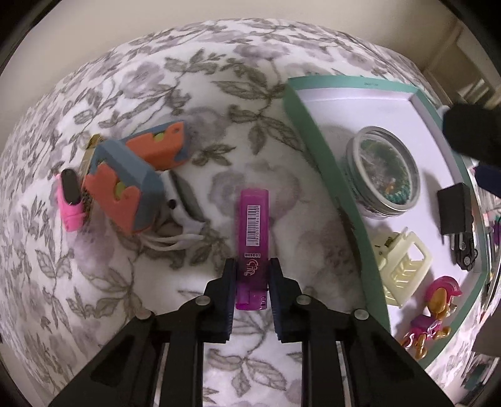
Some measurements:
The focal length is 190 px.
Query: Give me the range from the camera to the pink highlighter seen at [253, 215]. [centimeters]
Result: 12.2
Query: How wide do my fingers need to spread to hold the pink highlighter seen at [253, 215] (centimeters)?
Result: 1.9
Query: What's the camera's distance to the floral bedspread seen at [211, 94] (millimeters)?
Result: 157
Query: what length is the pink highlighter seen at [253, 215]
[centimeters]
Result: 8.0
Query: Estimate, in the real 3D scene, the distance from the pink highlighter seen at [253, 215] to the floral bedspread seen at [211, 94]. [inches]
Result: 5.1
